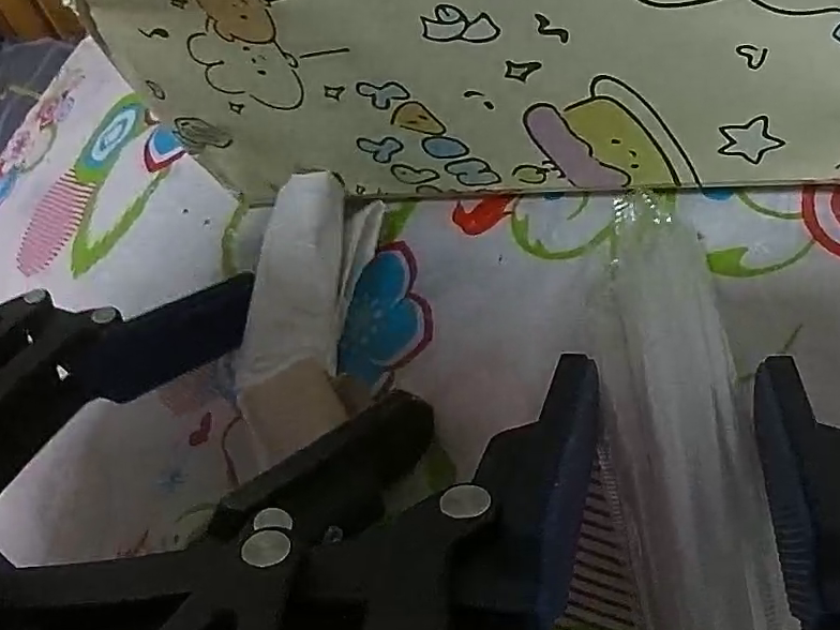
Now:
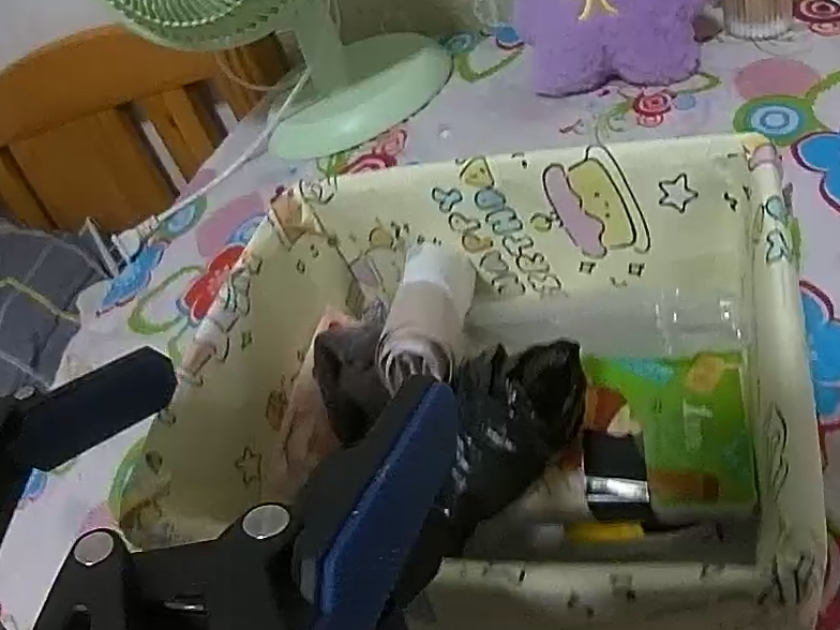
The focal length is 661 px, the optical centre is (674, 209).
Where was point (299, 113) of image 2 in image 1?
out of view
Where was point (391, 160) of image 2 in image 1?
out of view
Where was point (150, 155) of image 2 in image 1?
out of view
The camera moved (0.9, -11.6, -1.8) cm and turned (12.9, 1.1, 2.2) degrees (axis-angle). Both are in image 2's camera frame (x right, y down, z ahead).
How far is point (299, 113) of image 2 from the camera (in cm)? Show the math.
In image 1: out of view, so can't triangulate
Depth ≈ 46.7 cm
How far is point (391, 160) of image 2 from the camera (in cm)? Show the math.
In image 1: out of view, so can't triangulate
Depth ≈ 43.0 cm
